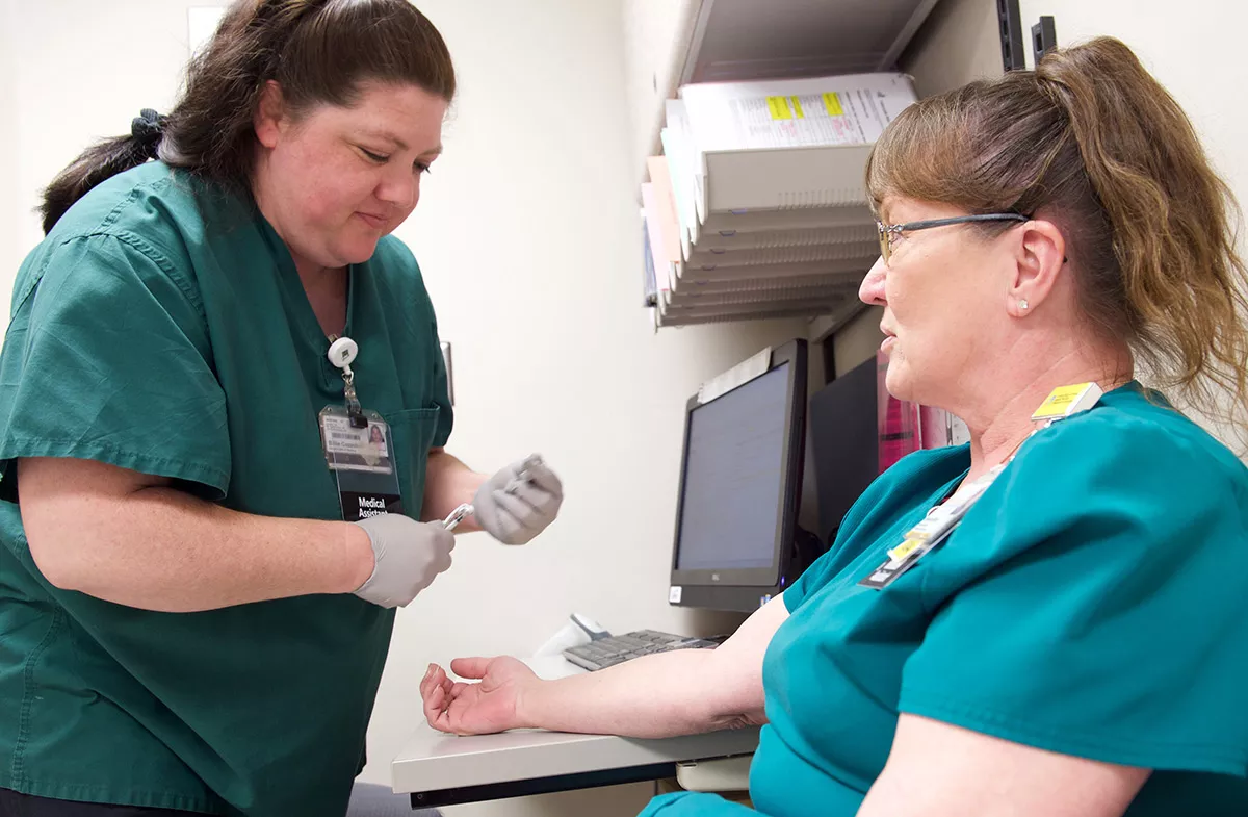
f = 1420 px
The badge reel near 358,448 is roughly 6 centimeters across.
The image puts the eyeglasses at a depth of 103 centimeters.
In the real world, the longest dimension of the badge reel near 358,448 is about 17 centimeters.
